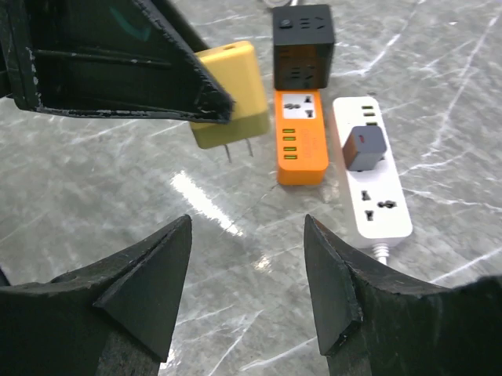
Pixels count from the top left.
- For a person facing the camera, which one is on their right, the plug or the white power strip at [375, 188]?
= the plug
- A time-of-flight sensor at the camera times light round trips. Which gives the shorter round trip: the grey adapter or the plug?
= the plug
- Suppose a robot drags the grey adapter a little to the left. Relative to the image, is that away from the centre or toward the centre?
= toward the centre
- Reading the image from its top edge downward, does the white power strip at [375, 188] come after the black cube socket?
= yes
- Starting at the middle of the photo, does the path to the white power strip at [375, 188] head towards or away from the right border?
= towards
- Suppose the grey adapter leans over sideways onto the plug. Which side of the grey adapter should be propped, right or left, camera's view?
= left
